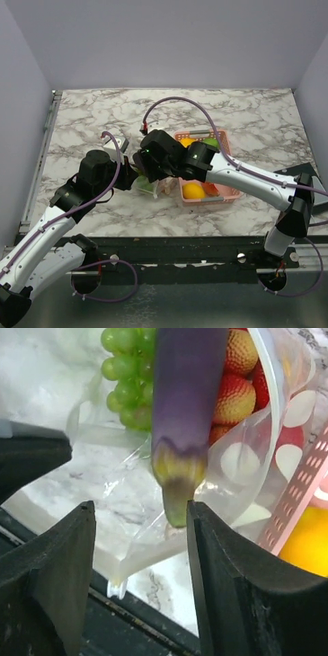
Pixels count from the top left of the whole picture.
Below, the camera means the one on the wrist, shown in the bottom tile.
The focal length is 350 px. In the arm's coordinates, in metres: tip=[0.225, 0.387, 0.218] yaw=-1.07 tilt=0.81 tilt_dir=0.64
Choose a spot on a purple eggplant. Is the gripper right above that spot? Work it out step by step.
Purple eggplant: at (187, 354)
Going straight down, the gripper lands at: (181, 469)
Gap right in the image ≈ 0.015 m
Gap up in the image ≈ 0.080 m
Image right, in the arm's axes = (cos(yaw), sin(yaw)) = (cos(-1.07), sin(-1.07)) = (0.480, -0.877)
Image up, in the arm's axes = (-sin(yaw), cos(yaw)) = (0.877, 0.480)
Move = gap right × image right + gap up × image up = 0.015 × (0.480, -0.877) + 0.080 × (0.877, 0.480) = (0.077, 0.025) m
New position = tip + move = (0.225, 0.387) + (0.077, 0.025) = (0.302, 0.412) m
Length of the move = √(0.077² + 0.025²) = 0.081 m
Lined up (within 0.02 m)? 0.081 ≥ 0.02, so no
